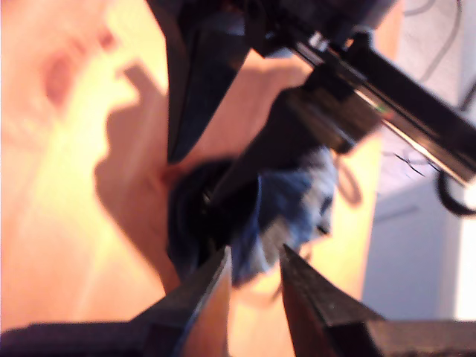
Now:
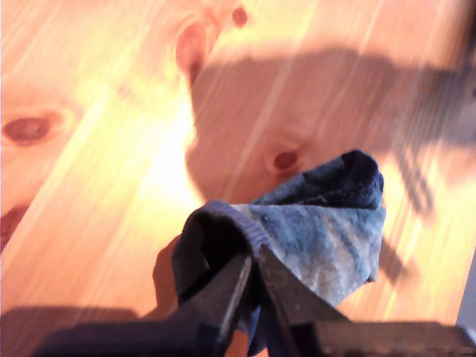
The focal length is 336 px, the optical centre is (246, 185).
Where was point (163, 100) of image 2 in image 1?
[35, 134]
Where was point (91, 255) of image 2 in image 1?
out of view
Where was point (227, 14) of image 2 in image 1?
[94, 41]
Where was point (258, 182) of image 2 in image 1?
[145, 200]
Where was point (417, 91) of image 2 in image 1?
hidden
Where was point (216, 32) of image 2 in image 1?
[85, 60]
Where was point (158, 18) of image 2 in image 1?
[23, 55]
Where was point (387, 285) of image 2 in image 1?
hidden
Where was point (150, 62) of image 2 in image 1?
[18, 99]
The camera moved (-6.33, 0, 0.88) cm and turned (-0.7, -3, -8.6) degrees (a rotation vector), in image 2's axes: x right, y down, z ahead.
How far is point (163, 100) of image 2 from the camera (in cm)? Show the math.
In image 1: (35, 134)
Lens distortion: small
With the camera's turn undone = (35, 134) rotated by (0.7, 3, 8.6) degrees = (68, 103)
Parallax in x = 68 − 163 = -95 px
Pixels from centre = 68 − 246 = -178 px
Depth = (focal length × move right − pixels from centre × move ahead) ÷ parallax = (336 × (-6.33) − (-178) × 0.88) ÷ (-95) = (-2126.88 − (-156.64)) ÷ (-95) = -1970.24 ÷ (-95) = 20.7 cm
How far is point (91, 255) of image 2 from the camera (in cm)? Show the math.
In image 1: out of view, so can't triangulate
Depth ≈ 18.8 cm
